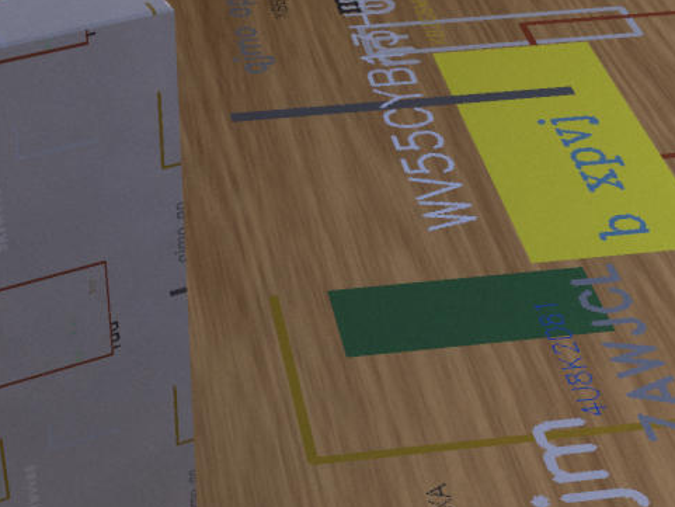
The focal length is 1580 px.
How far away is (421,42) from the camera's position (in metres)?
0.787

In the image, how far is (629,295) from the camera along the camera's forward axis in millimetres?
623

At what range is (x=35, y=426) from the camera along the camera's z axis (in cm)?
45.0

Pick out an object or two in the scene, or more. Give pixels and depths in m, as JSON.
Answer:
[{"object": "box", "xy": [31, 243], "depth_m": 0.415}]

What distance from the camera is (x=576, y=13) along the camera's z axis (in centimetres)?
81.5

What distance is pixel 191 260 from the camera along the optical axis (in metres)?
0.636

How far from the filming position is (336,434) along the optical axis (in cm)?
55.5

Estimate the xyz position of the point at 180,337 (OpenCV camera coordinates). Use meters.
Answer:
(-0.045, 0.024, 0.457)

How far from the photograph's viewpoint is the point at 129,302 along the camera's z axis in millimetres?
441

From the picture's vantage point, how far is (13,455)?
0.452 metres
